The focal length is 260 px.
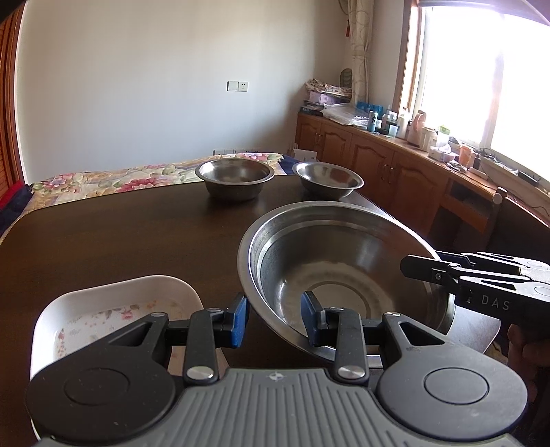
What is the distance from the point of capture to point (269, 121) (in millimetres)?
2082

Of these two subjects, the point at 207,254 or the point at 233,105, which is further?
the point at 233,105

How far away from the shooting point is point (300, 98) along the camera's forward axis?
2062 mm

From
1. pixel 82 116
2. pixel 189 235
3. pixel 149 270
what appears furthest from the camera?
pixel 82 116

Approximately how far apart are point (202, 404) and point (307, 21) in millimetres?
2525

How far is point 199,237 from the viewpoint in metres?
0.317

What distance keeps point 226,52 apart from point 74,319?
211.0cm

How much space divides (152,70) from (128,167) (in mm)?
804

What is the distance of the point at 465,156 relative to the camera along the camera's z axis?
1082 millimetres

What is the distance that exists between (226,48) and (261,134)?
830 millimetres

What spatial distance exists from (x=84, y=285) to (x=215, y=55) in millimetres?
2026

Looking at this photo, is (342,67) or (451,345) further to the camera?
(342,67)

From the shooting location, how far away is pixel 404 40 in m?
1.297

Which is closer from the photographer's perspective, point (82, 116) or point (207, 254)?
point (207, 254)

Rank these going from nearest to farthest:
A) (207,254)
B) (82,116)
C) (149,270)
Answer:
(149,270), (207,254), (82,116)

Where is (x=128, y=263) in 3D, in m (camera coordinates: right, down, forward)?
(-0.172, 0.028, 0.258)

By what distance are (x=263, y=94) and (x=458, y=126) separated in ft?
5.094

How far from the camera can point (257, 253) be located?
19.5 cm

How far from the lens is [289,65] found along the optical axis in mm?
1846

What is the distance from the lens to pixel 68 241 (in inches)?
10.63

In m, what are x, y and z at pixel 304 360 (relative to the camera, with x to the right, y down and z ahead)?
(0.021, 0.095, 0.185)

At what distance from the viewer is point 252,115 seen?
1994mm

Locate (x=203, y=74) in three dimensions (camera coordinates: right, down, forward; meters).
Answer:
(-0.576, -1.277, 1.628)
